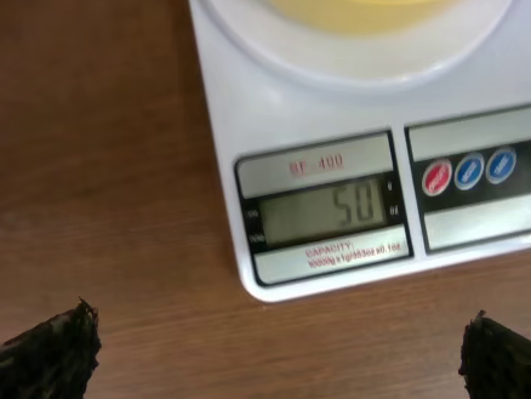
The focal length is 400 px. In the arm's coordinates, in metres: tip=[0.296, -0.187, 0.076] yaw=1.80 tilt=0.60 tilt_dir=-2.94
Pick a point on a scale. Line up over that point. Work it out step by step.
Scale: pixel (384, 184)
Where the gripper would land: (280, 300)
Gap right in the picture ≈ 0.044 m
Gap up in the picture ≈ 0.049 m
Picture right, in the arm's axes = (cos(yaw), sin(yaw)) = (cos(1.80), sin(1.80)) = (-0.227, 0.974)
Picture up, in the arm's axes = (-sin(yaw), cos(yaw)) = (-0.974, -0.227)
Move = gap right × picture right + gap up × picture up = 0.044 × (-0.227, 0.974) + 0.049 × (-0.974, -0.227) = (-0.058, 0.032) m
Target = tip + move = (0.296, -0.187) + (-0.058, 0.032) = (0.238, -0.155) m
Distance to move = √((-0.058)² + 0.032²) = 0.066 m
Lined up before the move (within 0.02 m)? 0.066 ≥ 0.02, so no
